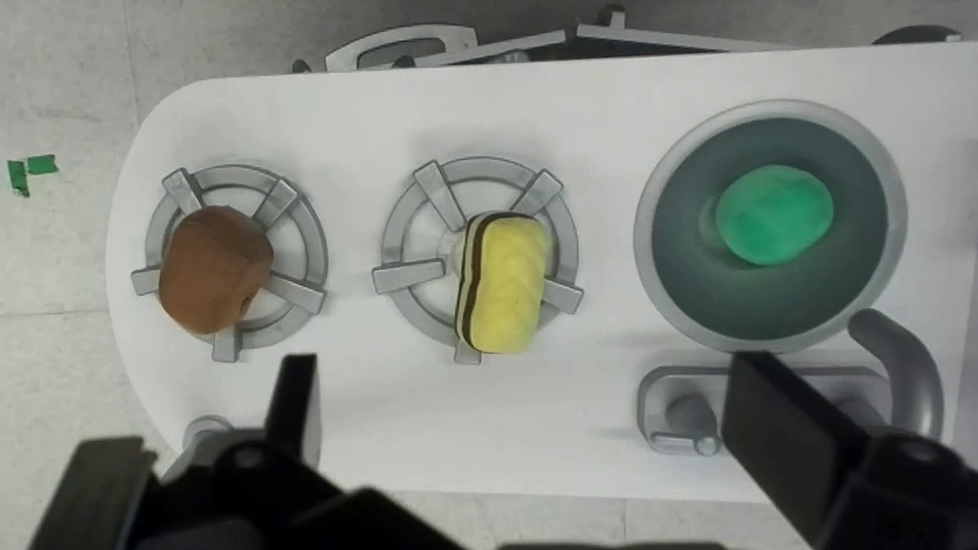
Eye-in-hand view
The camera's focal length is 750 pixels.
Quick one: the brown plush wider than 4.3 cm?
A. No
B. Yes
B
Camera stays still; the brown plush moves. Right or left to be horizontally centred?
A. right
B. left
A
